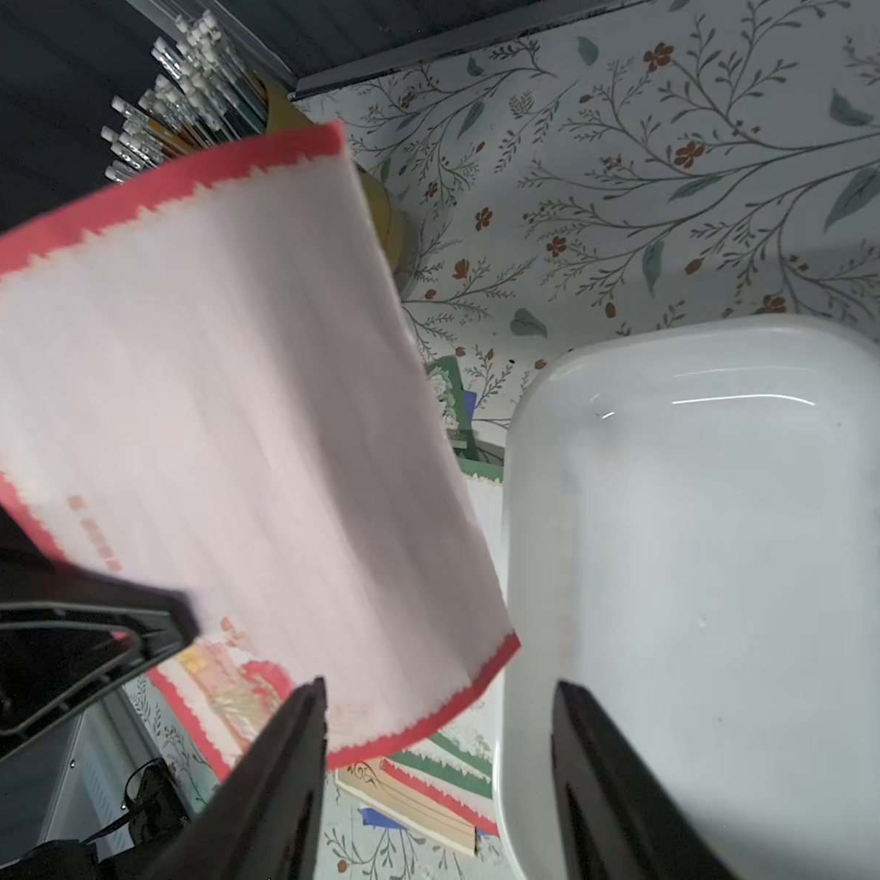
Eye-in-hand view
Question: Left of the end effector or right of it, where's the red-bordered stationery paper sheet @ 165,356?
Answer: left

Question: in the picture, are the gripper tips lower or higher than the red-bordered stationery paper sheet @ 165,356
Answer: lower

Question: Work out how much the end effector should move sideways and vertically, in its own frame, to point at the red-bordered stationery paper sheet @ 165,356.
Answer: left by 2.5in / up by 2.1in

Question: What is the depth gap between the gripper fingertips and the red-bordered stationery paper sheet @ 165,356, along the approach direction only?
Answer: 1.7in

